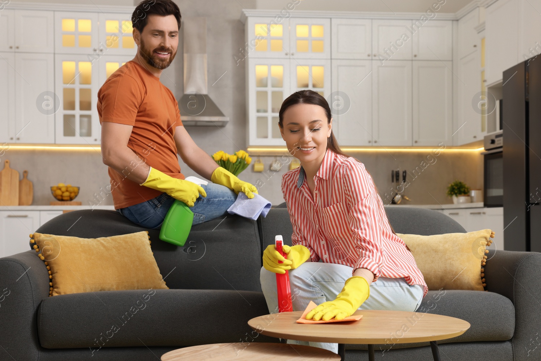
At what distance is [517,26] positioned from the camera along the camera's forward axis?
406 cm

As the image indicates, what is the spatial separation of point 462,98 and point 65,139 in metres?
3.98

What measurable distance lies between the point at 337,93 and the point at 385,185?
114 centimetres

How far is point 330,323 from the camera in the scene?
1165 mm

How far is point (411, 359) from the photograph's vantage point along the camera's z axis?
178cm

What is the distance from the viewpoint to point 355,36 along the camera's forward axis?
525cm

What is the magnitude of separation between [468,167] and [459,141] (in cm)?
44

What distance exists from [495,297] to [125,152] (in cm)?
152

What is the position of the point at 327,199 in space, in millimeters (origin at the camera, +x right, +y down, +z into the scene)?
(175, 57, 1567)

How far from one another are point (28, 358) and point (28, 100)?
3732mm

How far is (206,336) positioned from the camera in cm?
179

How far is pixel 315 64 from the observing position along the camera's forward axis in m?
5.24

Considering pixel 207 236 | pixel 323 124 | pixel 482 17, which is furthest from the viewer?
pixel 482 17

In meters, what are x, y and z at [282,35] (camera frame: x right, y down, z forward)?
(0.12, -1.48, 5.19)

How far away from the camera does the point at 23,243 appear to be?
4.51 meters

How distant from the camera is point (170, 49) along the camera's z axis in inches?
89.0

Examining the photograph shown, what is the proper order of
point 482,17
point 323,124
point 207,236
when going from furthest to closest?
point 482,17 > point 207,236 > point 323,124

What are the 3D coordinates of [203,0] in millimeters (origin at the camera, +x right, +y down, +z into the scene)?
(-718, -1929, 5465)

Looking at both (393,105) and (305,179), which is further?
(393,105)

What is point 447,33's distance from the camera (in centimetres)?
537

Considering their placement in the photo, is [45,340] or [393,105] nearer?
[45,340]

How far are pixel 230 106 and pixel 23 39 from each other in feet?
6.91

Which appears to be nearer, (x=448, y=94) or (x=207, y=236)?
(x=207, y=236)
